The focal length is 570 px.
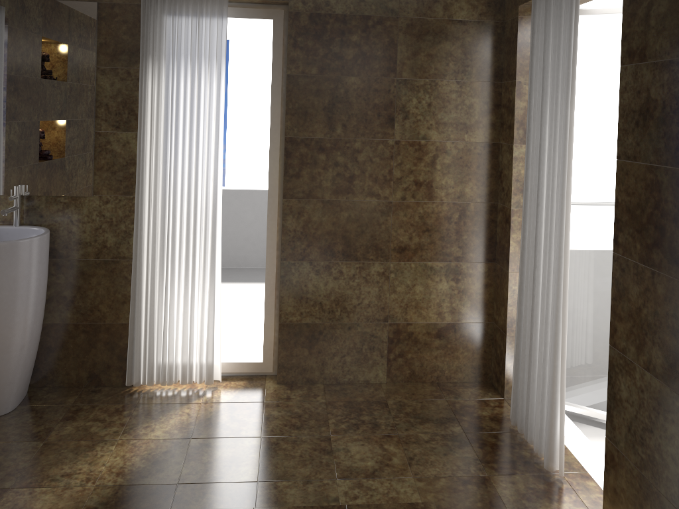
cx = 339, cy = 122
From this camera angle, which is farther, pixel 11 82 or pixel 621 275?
pixel 11 82

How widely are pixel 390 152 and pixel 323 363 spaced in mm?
1279

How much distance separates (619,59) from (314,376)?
7.98ft

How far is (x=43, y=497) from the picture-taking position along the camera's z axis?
229 centimetres

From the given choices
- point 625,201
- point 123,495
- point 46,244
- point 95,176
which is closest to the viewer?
point 625,201

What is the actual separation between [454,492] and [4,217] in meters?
2.64

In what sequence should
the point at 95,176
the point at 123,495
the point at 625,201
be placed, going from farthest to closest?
the point at 95,176
the point at 123,495
the point at 625,201

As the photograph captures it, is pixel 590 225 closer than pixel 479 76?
Yes

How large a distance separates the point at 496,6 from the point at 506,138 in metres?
0.77

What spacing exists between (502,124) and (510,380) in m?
1.44

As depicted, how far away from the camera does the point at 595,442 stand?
285cm

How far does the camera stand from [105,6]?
10.4ft

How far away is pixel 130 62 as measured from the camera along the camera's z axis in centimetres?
319

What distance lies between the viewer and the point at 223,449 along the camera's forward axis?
264cm

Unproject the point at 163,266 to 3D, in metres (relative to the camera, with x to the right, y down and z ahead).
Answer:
(-0.98, 0.80, 3.18)

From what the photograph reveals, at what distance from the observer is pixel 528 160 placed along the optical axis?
2888 millimetres

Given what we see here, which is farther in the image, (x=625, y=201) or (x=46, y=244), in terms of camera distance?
(x=46, y=244)

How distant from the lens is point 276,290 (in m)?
3.41

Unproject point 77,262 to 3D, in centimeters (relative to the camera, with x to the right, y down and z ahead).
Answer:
(-146, 78, 318)

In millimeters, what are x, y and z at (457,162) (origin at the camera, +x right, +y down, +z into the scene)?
(692, 235, 3369)

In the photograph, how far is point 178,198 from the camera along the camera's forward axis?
10.6ft

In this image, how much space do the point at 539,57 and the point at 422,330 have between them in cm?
171

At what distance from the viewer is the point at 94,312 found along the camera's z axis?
319 cm
